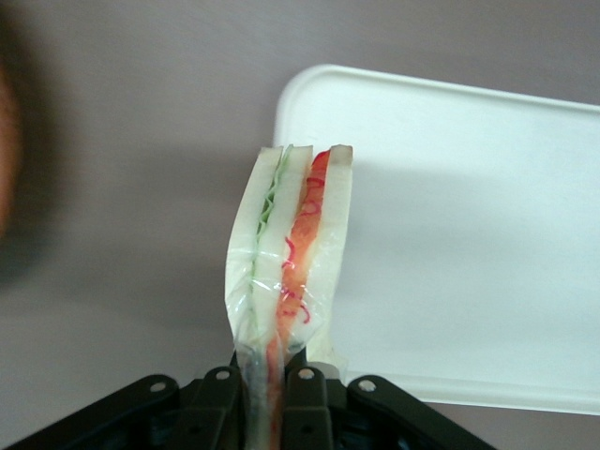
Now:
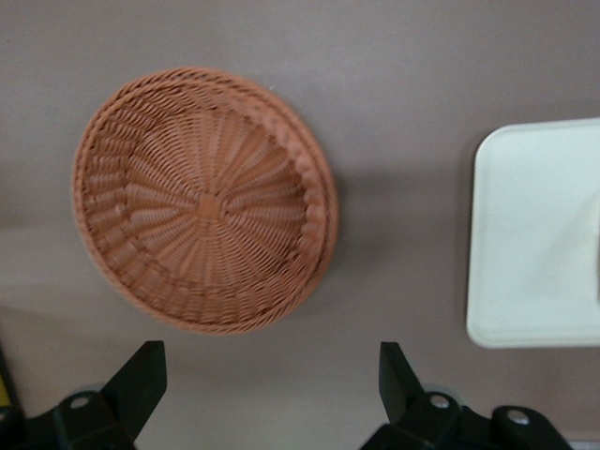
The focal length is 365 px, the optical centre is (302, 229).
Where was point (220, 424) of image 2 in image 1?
out of view
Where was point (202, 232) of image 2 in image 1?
out of view
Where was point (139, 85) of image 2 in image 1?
out of view
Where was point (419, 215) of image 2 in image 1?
[201, 188]
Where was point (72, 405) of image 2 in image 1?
on the gripper
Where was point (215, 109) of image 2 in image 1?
out of view
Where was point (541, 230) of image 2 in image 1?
[372, 240]
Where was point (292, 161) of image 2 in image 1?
out of view
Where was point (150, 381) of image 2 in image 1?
on the gripper
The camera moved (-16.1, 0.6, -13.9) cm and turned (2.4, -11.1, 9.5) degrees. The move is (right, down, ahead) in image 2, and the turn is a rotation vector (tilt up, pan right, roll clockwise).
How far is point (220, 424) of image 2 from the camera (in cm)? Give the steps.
Match in image 1: out of view, so can't triangulate
Depth: about 54.5 cm
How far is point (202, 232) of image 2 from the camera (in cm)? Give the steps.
Match in image 1: out of view, so can't triangulate
Depth: about 43.7 cm
